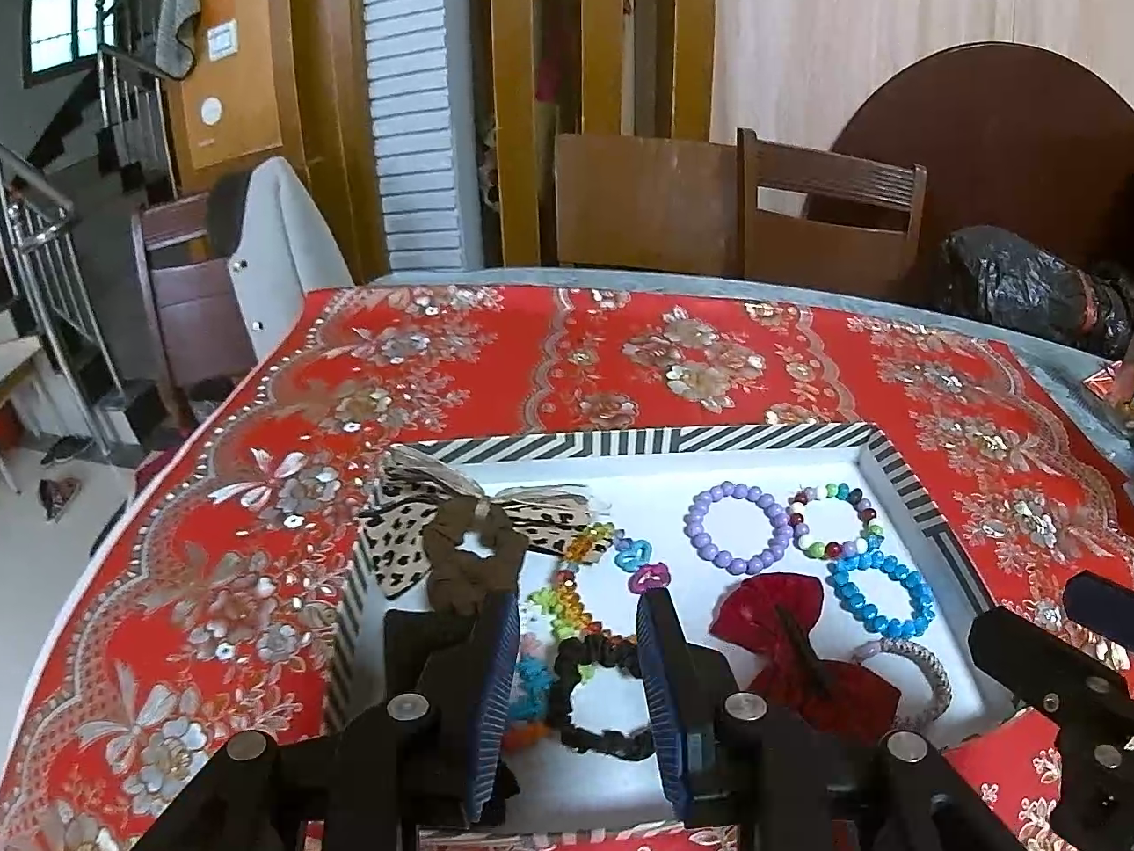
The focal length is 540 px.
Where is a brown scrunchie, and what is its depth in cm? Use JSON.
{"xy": [459, 579], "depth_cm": 24.4}
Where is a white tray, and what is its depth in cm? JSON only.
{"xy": [645, 476], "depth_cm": 34.7}
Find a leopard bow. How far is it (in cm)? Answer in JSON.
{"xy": [415, 483], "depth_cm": 28.9}
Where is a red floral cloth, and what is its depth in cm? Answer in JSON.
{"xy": [200, 630], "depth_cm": 25.2}
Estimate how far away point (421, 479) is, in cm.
28.6
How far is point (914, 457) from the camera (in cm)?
37.0
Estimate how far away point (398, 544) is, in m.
0.281
